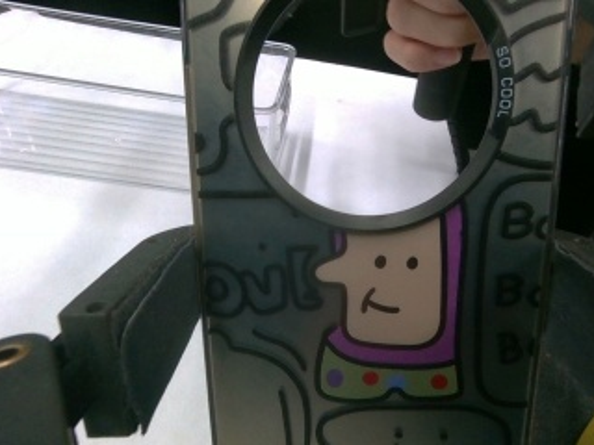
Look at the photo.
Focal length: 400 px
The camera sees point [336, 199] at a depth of 29.4 cm.
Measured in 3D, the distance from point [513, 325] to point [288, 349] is 4.7 cm.
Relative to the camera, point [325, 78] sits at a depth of 43.1 cm.
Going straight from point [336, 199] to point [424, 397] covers 21.6 cm.
